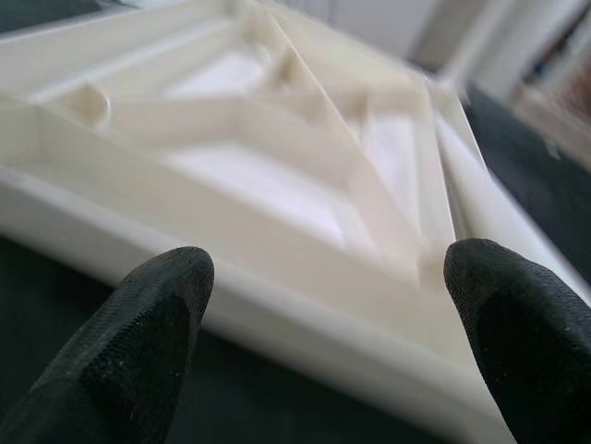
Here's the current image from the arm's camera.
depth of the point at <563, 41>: 88 centimetres
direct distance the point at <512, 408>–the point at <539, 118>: 103 centimetres
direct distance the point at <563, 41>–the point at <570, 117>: 18 centimetres
